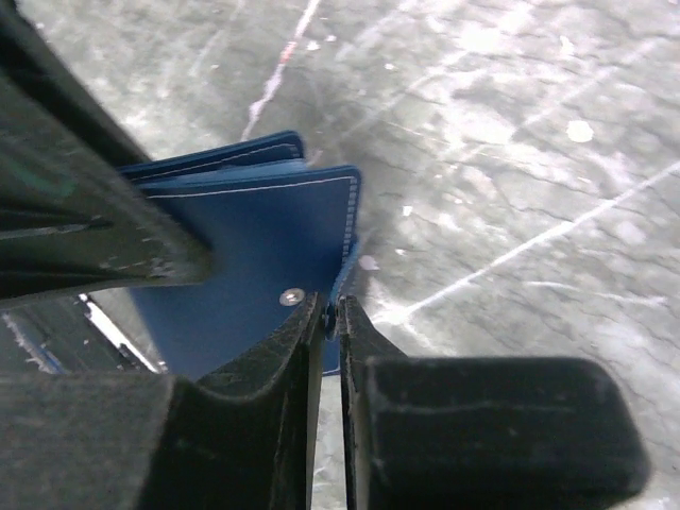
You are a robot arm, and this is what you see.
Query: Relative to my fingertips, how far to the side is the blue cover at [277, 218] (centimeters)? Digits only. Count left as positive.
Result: 2.0
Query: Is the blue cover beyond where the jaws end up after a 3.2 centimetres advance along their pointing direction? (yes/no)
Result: No
